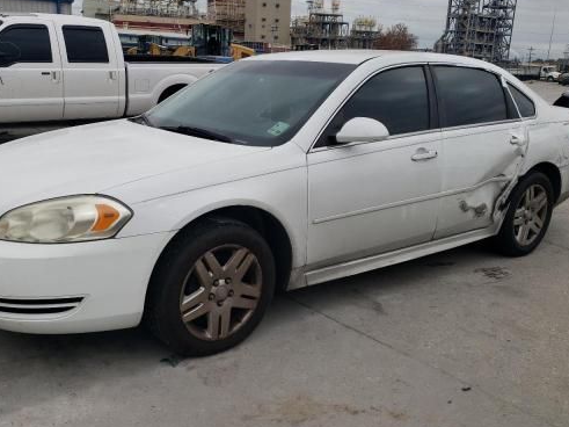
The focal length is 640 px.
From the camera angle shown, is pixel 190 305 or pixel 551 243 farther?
pixel 551 243

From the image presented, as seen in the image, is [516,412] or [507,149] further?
[507,149]

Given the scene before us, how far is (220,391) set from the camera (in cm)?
294

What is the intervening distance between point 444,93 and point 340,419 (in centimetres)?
248

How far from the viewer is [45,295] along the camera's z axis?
2762 millimetres

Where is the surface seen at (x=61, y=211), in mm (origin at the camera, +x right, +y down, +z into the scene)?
(-994, -8, 2818)

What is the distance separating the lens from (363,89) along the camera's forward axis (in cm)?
386

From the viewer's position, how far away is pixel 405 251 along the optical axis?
415 centimetres

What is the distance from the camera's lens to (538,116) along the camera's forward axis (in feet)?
16.5

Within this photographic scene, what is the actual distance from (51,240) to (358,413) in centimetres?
155

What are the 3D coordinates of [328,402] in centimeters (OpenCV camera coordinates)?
(20, 86, 291)

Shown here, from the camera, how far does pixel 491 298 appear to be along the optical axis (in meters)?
4.22

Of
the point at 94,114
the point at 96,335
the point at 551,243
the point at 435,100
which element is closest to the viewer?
the point at 96,335

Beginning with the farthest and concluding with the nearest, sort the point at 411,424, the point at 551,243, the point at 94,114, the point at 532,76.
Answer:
the point at 532,76, the point at 94,114, the point at 551,243, the point at 411,424

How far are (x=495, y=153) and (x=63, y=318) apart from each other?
10.3ft

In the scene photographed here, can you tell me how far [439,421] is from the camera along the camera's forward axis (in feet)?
9.17

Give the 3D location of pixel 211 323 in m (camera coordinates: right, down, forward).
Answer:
(-0.37, 0.55, 3.20)

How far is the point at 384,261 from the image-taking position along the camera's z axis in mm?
4024

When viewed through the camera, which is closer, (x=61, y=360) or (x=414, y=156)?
(x=61, y=360)

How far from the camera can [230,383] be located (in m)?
3.02

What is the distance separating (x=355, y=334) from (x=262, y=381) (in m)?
0.75

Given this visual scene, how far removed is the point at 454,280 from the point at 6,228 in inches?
119

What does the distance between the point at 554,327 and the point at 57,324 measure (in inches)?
111
